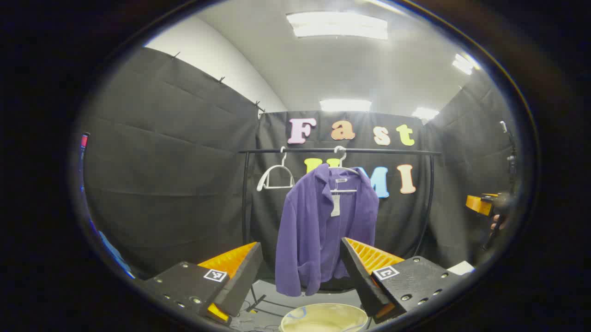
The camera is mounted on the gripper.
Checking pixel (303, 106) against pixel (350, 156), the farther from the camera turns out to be pixel (303, 106).
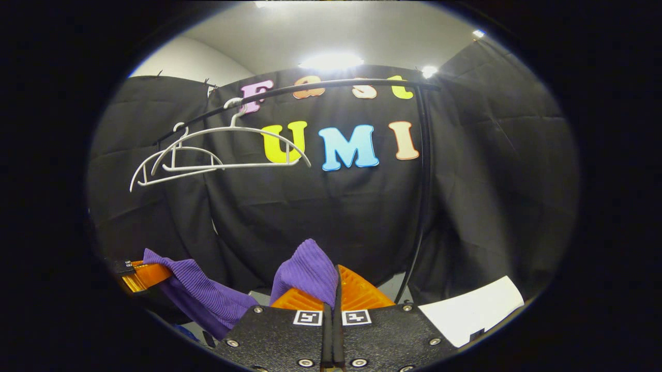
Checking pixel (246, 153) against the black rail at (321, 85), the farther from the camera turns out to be pixel (246, 153).
